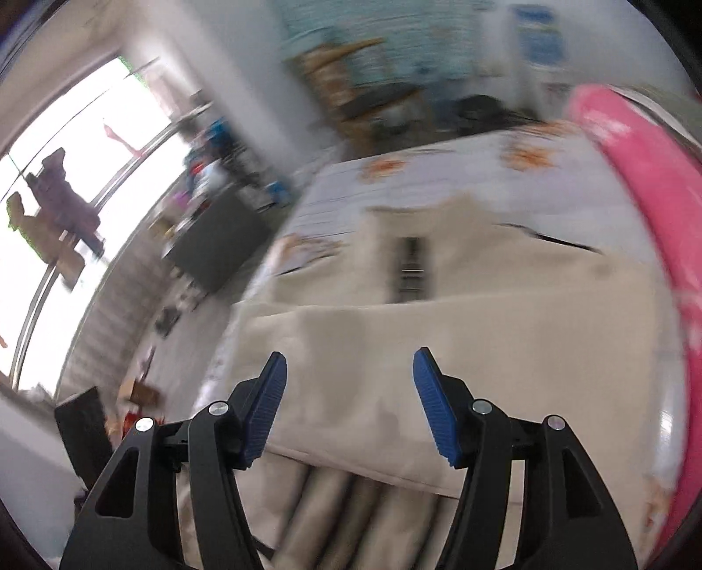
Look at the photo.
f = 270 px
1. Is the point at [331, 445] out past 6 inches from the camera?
yes
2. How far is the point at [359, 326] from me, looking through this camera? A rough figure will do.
The point at [359, 326] sits about 11 inches away.
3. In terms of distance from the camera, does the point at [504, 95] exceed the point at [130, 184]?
no
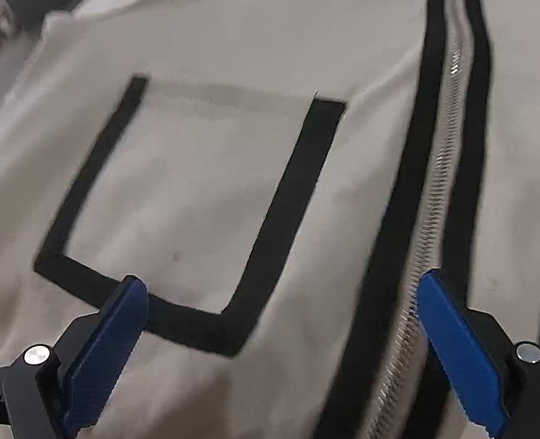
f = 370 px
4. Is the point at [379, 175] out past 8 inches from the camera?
no
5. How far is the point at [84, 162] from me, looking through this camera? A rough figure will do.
The point at [84, 162] sits about 7 inches away.
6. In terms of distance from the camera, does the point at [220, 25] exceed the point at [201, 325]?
yes
